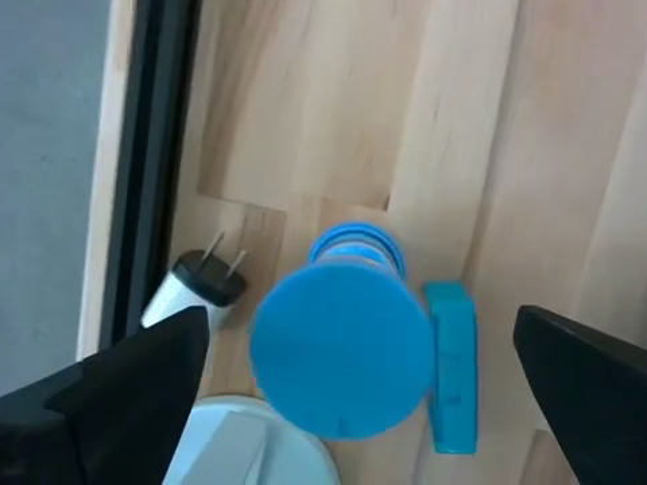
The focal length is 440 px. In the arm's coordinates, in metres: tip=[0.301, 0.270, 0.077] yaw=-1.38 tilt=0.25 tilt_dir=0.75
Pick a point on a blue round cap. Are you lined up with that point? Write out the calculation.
Blue round cap: at (340, 348)
Where the gripper would land: (365, 322)
Gap right in the picture ≈ -0.004 m
Gap up in the picture ≈ -0.002 m
Picture right, in the arm's axes = (cos(yaw), sin(yaw)) = (cos(-1.38), sin(-1.38)) = (0.190, -0.982)
Picture up, in the arm's axes = (-sin(yaw), cos(yaw)) = (0.982, 0.190)
Move = gap right * picture right + gap up * picture up = -0.004 * (0.190, -0.982) + (-0.002) * (0.982, 0.190) = (-0.003, 0.004) m
Target = tip + move = (0.301, 0.270) + (-0.003, 0.004) = (0.298, 0.274) m
Length of the move = sqrt((-0.003)^2 + 0.004^2) = 0.005 m
Lined up (within 0.02 m)? 0.005 < 0.02, so yes
